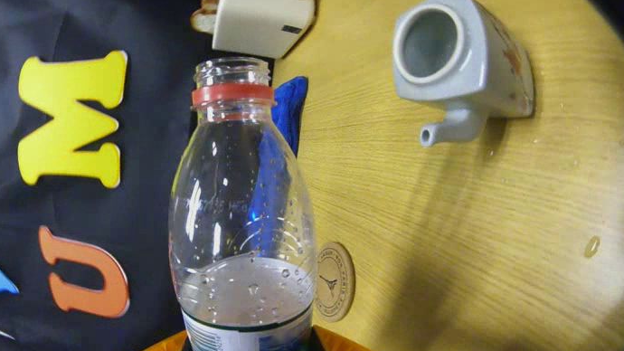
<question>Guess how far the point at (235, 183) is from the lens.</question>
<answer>Somewhere near 8.8 cm.</answer>
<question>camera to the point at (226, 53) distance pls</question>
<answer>About 55.2 cm from the camera.</answer>
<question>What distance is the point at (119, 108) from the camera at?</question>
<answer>Looks like 49.5 cm.</answer>
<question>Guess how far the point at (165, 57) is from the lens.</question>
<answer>Close to 50.7 cm.</answer>
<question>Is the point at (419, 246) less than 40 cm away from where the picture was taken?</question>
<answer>Yes</answer>
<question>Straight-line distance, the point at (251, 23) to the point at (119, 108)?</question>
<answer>Looks like 34.4 cm.</answer>
